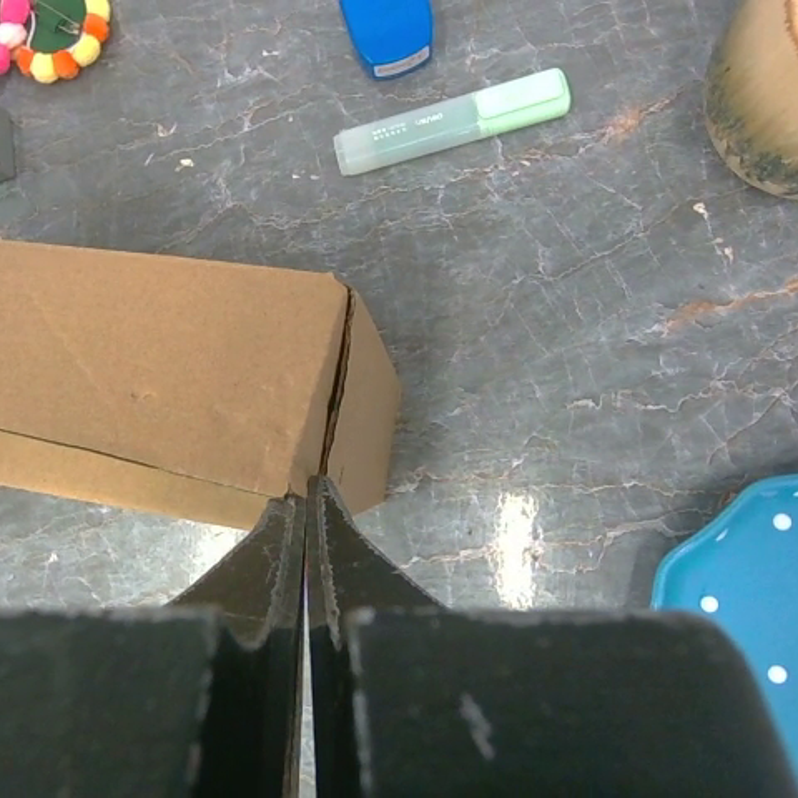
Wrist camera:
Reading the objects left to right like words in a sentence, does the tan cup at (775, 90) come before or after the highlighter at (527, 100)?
After

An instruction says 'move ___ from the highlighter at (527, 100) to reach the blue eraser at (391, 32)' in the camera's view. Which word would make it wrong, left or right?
Right

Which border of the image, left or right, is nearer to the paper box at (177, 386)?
Left

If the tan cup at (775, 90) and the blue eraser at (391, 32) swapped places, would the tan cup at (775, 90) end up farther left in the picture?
Yes

